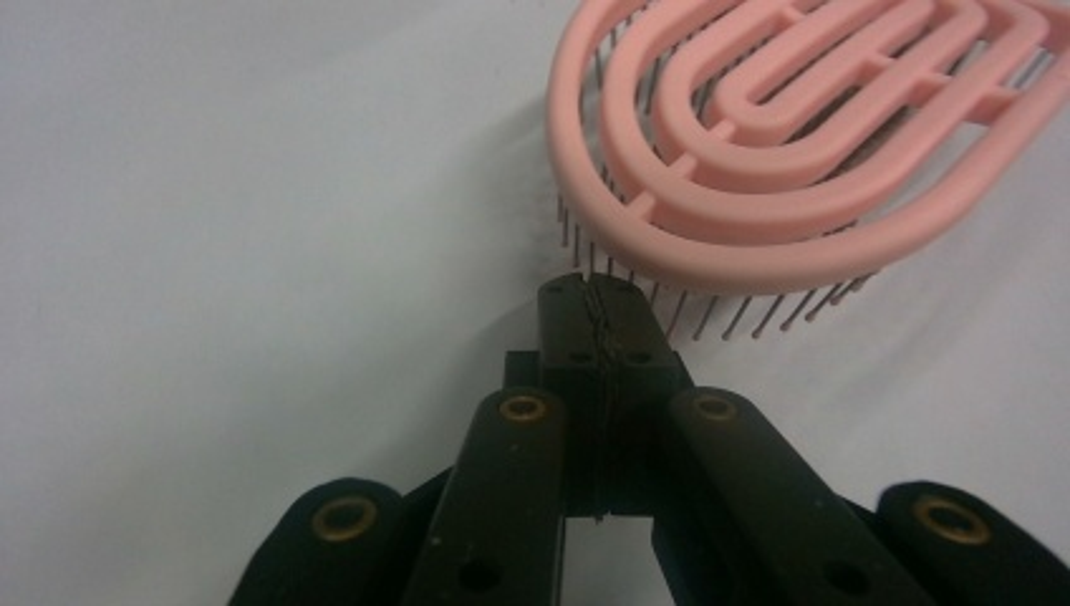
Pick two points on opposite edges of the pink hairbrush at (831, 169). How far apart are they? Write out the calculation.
Real span ≈ 7.1 cm
Edge pixels: (553, 169), (1005, 169)
Span in the image = 1005 - 553 = 452 px
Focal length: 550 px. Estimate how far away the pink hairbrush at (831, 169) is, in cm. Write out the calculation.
Distance = focal length * real span / span in the image = 550 * 7.1 / 452 = 8.6 cm
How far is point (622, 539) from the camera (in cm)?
8.8
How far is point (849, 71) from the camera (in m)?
0.089
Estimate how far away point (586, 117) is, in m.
0.138
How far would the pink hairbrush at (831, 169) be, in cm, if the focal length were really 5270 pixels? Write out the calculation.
Distance = focal length * real span / span in the image = 5270 * 7.1 / 452 = 82.8 cm
